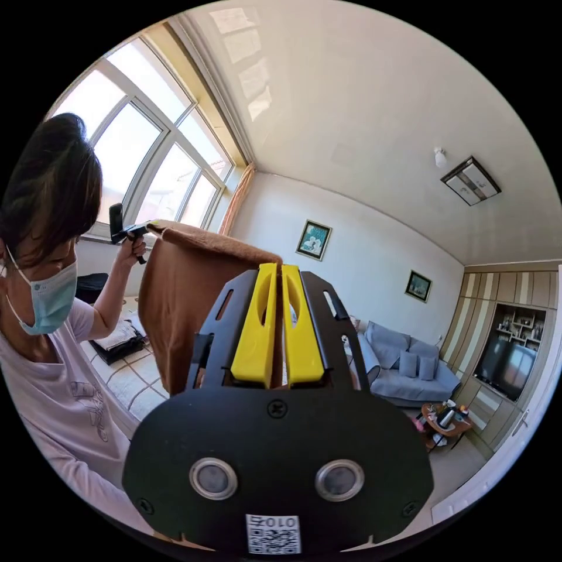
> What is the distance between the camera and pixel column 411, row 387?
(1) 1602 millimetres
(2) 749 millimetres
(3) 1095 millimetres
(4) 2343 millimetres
1
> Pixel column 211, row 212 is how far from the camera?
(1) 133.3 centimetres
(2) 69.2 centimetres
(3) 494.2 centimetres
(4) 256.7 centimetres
4
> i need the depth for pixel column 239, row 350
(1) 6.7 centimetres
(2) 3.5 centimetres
1
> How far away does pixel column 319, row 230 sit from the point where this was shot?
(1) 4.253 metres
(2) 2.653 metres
2
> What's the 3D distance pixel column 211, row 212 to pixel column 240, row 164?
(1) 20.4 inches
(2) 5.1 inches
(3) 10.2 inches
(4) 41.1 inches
4
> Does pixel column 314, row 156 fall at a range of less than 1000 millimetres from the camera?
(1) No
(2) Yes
1
